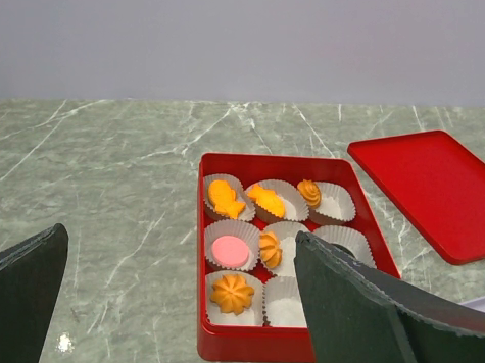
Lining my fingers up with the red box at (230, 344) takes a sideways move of 4 cm right.
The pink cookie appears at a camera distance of 47 cm.
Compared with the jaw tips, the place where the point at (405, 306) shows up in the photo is lower.
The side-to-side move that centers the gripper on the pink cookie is 4 cm right.
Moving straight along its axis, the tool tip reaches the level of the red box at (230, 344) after 4 cm.
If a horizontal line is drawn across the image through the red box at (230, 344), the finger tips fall above it.
